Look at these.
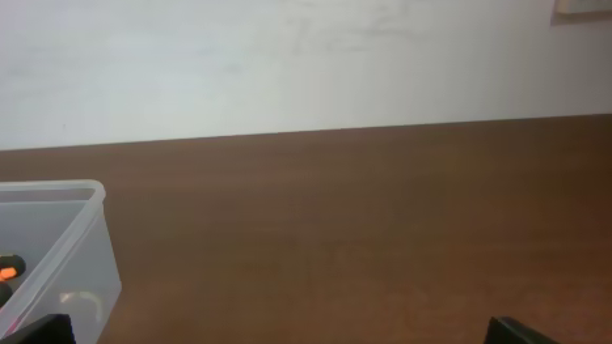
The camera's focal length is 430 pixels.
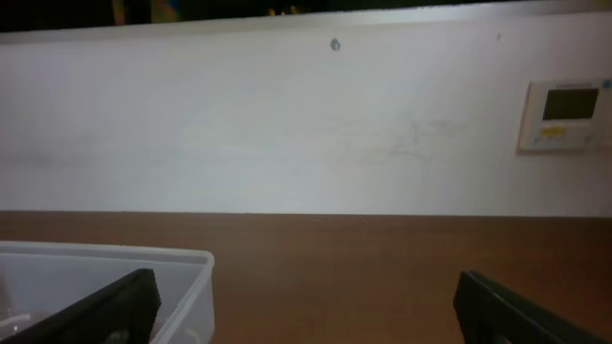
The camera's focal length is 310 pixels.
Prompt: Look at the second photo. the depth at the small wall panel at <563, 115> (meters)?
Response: around 0.539 meters

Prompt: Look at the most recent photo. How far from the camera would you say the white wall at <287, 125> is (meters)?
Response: around 0.606 meters

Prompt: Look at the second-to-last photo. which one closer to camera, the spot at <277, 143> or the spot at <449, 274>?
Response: the spot at <449, 274>

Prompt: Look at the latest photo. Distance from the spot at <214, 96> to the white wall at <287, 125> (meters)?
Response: around 0.155 meters

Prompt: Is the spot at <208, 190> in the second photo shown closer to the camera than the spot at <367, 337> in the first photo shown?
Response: no

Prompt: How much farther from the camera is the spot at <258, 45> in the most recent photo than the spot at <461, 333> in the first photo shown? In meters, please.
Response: 0.264 meters

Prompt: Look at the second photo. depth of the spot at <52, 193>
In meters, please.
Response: around 0.716 meters

